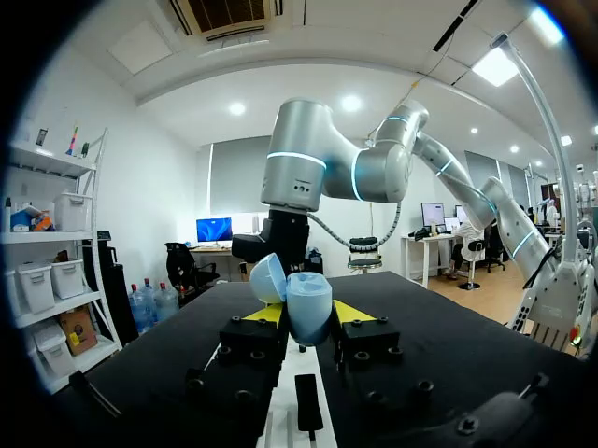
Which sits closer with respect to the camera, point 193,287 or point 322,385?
point 322,385

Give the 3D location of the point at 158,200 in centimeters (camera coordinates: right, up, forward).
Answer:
(-191.6, 35.4, 196.3)

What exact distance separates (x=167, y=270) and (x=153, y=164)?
4.382 ft

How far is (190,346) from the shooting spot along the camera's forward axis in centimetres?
24.9

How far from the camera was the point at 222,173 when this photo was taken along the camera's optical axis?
8.955 feet

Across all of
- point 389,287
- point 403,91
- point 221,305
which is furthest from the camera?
point 403,91

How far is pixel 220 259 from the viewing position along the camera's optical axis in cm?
252.9

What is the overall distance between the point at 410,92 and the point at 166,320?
2.657 metres

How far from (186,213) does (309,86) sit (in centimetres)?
243.7

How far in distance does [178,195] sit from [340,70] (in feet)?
8.621

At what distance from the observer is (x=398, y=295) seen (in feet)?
1.504

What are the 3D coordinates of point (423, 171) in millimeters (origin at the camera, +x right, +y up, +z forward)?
(1831, 900, 2654)

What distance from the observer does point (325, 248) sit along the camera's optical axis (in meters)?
2.668

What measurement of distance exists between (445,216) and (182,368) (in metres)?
3.468

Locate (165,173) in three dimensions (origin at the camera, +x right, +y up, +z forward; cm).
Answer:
(-193.8, 74.5, 208.9)

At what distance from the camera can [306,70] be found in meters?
1.448

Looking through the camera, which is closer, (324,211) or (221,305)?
(221,305)

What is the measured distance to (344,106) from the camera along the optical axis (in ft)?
6.835

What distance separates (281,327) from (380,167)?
0.797 ft

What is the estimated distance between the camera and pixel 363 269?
1848 mm

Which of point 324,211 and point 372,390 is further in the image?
point 324,211

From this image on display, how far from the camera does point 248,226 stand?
2699mm

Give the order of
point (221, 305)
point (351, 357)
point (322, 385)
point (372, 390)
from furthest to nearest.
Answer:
point (221, 305) > point (322, 385) > point (351, 357) > point (372, 390)
